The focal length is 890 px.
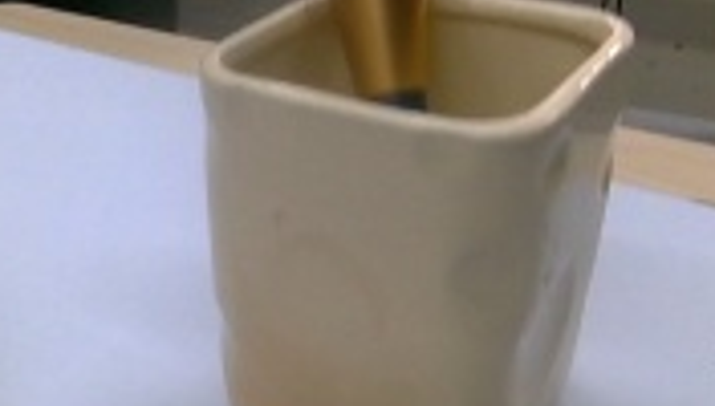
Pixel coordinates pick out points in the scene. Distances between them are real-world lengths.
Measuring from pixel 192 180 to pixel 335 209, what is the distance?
0.20 m

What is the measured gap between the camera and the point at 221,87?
0.19 meters

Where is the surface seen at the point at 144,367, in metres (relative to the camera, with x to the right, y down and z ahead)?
(-0.067, 0.052, 0.270)

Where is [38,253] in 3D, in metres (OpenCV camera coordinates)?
(-0.123, 0.019, 0.327)

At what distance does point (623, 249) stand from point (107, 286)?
0.615 feet

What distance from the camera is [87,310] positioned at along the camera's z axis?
29.6 cm

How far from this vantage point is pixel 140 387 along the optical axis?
0.26 meters

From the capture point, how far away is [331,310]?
20.0 cm

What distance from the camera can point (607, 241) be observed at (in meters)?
0.34

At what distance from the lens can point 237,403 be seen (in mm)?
239

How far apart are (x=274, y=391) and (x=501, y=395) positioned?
5.8cm

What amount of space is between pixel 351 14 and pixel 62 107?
0.870 feet

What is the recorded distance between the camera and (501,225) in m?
0.18

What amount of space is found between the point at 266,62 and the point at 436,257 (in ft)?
0.23

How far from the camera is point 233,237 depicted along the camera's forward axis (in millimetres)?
208

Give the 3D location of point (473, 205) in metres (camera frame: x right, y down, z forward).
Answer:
(0.021, 0.001, 0.174)

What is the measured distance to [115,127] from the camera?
42.6cm

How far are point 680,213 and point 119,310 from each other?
0.22 meters
